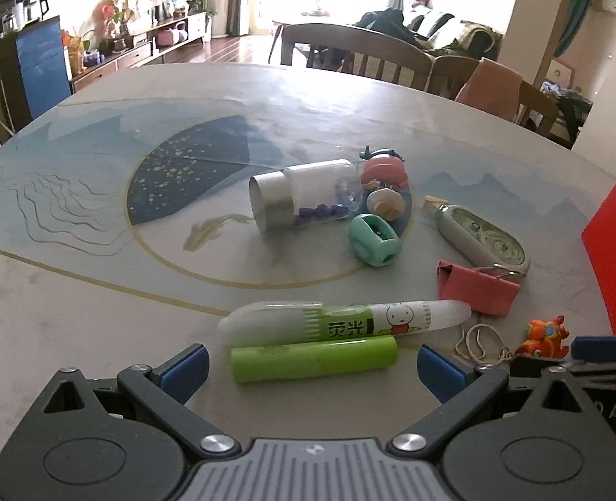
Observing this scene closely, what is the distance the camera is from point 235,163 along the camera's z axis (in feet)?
0.889

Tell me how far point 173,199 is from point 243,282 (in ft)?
0.320

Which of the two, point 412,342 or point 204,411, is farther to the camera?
point 412,342

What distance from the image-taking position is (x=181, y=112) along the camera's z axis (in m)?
0.342

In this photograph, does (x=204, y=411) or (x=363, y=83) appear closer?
(x=204, y=411)

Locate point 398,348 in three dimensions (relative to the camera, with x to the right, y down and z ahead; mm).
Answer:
(48, 52, 166)

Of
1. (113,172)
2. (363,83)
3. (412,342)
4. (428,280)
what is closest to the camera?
(412,342)

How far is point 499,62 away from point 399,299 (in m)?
1.998

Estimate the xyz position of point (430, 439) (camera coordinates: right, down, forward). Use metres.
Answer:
(0.026, 0.040, 0.057)

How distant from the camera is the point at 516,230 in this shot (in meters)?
0.253

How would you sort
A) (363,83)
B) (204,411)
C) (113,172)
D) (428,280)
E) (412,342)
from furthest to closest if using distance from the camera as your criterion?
(363,83) > (113,172) > (428,280) > (412,342) > (204,411)

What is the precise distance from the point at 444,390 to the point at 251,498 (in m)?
0.086

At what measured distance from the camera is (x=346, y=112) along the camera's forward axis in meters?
0.369

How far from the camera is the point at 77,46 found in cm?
161.3

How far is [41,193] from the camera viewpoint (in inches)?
9.05

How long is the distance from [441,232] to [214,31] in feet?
15.382

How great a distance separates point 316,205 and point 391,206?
5.2cm

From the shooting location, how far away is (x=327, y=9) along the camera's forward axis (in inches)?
132.40

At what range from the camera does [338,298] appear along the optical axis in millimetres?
187

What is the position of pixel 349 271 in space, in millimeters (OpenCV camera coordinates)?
(26, 13, 202)

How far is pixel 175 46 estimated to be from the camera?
2.854m

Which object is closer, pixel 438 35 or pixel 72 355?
pixel 72 355

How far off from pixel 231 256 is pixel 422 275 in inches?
4.85
